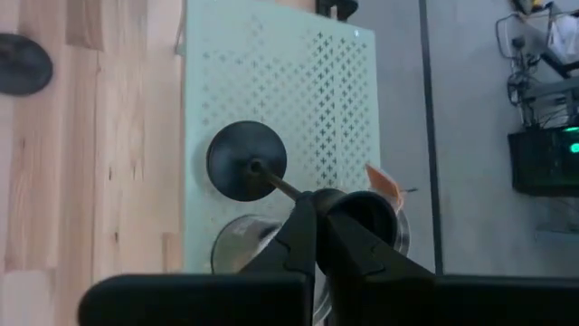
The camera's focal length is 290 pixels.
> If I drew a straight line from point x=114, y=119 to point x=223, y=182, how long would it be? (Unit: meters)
Around 0.227 m, point to point.
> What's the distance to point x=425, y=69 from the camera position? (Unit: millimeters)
About 1893 mm from the camera.
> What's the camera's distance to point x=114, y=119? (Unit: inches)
The depth is 14.3 in.
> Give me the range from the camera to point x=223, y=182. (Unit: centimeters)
Somewhere near 22.7 cm.
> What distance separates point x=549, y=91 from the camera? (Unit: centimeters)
Somewhere near 230.4 cm.
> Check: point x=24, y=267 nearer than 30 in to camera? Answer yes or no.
Yes
